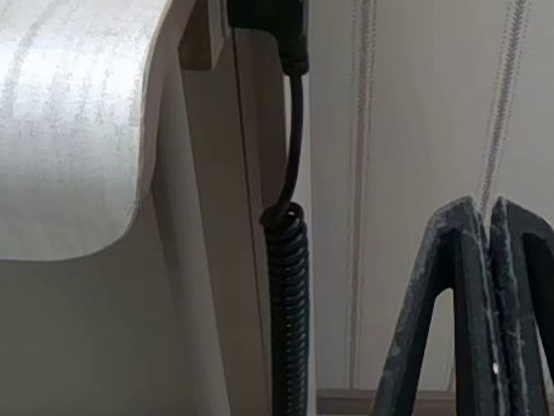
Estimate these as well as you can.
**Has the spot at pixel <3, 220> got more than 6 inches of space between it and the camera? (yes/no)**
Yes

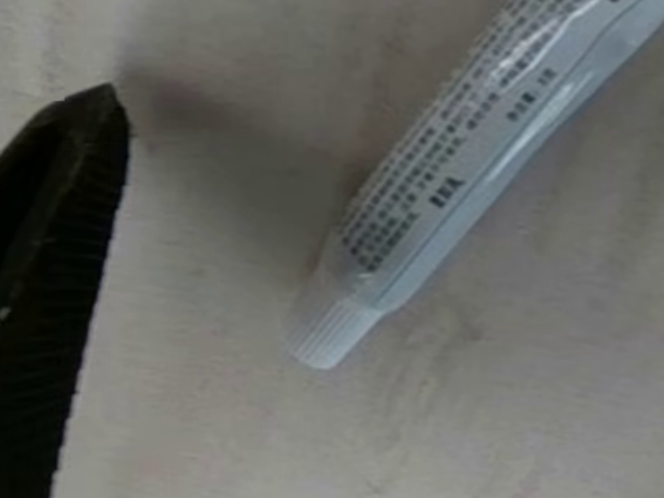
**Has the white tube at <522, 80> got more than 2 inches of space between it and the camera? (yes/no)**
Yes

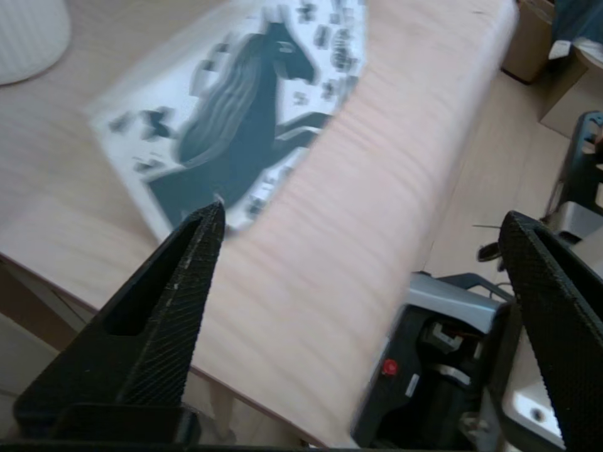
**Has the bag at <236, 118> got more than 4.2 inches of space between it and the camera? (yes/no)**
Yes

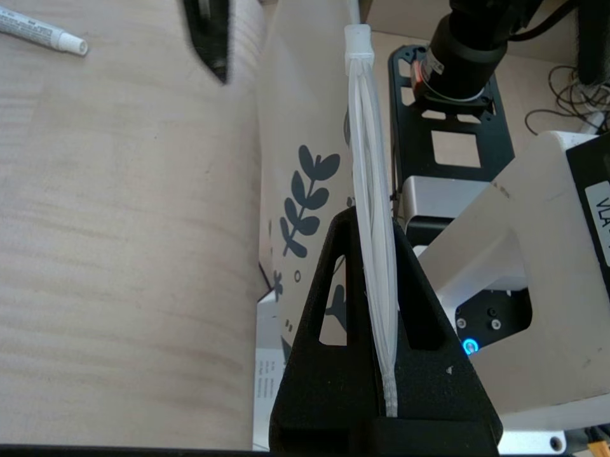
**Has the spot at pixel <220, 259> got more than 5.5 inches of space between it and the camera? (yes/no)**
Yes

